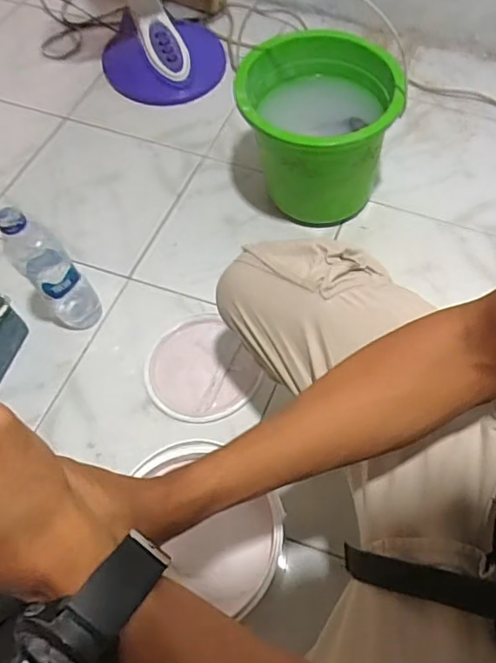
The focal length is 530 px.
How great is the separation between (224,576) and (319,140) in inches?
22.27

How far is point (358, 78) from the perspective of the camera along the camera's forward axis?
2.889ft

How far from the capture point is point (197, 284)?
93.3 cm

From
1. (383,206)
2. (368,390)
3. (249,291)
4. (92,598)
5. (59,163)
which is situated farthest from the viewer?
(59,163)

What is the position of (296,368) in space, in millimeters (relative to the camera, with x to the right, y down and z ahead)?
(55, 39, 571)

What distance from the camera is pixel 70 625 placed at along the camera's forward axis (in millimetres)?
236

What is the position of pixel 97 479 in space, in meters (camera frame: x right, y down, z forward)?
(-0.091, 0.093, 0.354)

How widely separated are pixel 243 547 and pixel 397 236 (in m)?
0.602

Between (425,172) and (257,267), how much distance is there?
0.566 metres

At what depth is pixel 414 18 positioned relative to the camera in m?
1.167

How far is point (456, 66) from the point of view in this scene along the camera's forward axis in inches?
44.54

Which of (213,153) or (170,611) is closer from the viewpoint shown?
(170,611)

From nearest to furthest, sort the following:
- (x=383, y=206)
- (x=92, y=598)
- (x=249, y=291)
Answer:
(x=92, y=598)
(x=249, y=291)
(x=383, y=206)

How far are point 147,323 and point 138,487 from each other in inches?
21.96

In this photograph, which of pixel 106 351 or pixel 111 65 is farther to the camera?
pixel 111 65

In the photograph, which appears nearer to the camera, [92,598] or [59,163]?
[92,598]

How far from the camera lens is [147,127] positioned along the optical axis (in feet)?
3.702

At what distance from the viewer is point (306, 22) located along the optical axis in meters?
1.273

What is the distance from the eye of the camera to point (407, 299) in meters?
0.552

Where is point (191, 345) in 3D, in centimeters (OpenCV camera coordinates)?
(-8.1, 2.1, 86.1)

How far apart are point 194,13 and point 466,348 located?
4.235 feet

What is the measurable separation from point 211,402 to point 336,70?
59.2 centimetres

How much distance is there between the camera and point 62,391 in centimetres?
85.0
